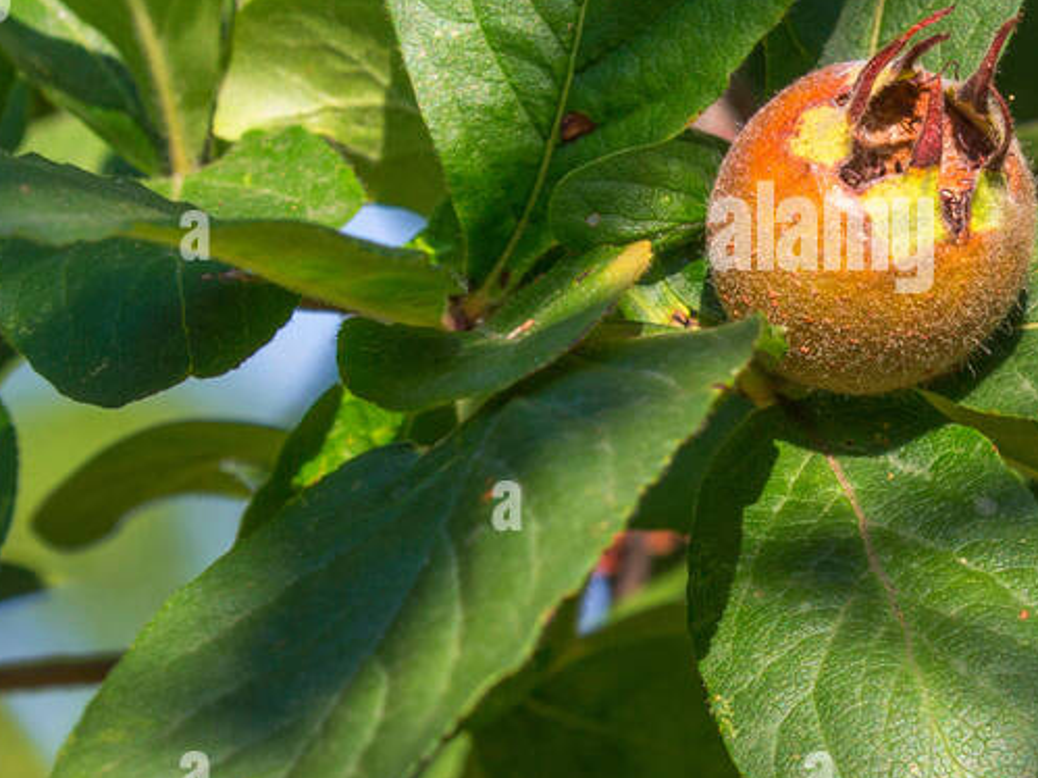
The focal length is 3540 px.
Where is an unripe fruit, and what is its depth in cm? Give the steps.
Position in the image: (876, 219)
Edge pixels: (795, 381), (1011, 21)
Span in the image = √((1011 − 795)² + (381 − 21)²) = 420 px
True span ≈ 3.9 cm
Distance = focal length × true span ÷ span in the image = 3540 × 3.9 ÷ 420 = 32.9 cm
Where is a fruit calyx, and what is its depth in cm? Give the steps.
Position in the image: (926, 121)
Edge pixels: (905, 30), (955, 242)
Span in the image = √((955 − 905)² + (242 − 30)²) = 218 px
True span ≈ 2.1 cm
Distance = focal length × true span ÷ span in the image = 3540 × 2.1 ÷ 218 = 34.1 cm
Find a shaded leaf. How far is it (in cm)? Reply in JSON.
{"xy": [331, 675], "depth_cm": 30.9}
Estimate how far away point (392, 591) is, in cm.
31.3
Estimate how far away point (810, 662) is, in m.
0.332
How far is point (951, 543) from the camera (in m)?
0.338
